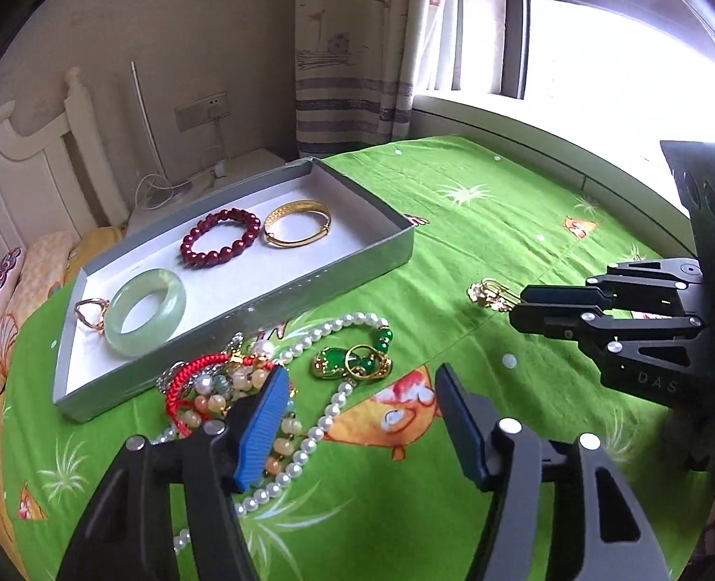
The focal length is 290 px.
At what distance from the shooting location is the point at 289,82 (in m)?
0.791

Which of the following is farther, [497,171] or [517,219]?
[497,171]

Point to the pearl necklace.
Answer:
[312,431]

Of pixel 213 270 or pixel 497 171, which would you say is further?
pixel 497 171

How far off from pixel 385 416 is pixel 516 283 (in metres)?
0.138

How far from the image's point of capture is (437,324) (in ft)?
0.570

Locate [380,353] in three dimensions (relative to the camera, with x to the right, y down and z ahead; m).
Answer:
(0.013, 0.035, 0.158)

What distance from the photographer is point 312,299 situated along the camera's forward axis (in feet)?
0.595

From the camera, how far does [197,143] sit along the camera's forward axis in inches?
29.73

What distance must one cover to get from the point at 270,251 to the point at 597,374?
0.261m

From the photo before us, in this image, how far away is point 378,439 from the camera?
12.8 cm

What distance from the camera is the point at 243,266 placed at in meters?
0.218

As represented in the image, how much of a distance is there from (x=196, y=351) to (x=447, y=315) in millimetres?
157

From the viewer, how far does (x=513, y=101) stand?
22.20 inches

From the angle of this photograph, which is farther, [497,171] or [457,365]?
[497,171]

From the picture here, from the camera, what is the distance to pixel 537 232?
0.779 ft

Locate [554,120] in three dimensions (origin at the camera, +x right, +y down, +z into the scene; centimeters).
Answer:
(40.8, -36.0, 42.3)

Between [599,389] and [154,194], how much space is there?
3.433 ft
